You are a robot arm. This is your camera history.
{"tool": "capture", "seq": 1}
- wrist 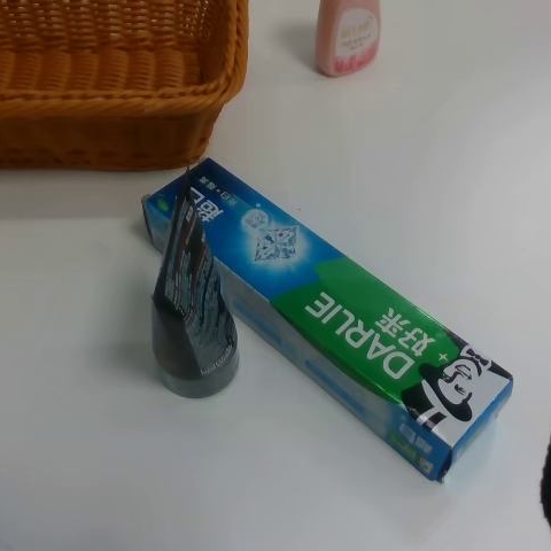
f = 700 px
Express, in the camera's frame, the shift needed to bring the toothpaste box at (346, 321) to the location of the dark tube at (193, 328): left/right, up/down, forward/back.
Left 3.1 in, down 0.0 in, back 1.9 in.

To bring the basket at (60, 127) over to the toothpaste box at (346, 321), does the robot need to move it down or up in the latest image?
Down.

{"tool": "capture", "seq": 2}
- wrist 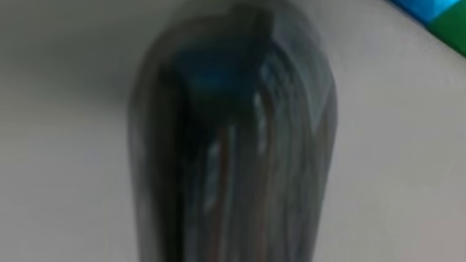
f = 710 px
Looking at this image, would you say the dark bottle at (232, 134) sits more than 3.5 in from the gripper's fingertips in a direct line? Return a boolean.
False

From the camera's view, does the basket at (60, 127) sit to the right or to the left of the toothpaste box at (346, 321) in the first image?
Left.

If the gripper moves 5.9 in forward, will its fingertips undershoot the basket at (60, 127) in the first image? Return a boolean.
True

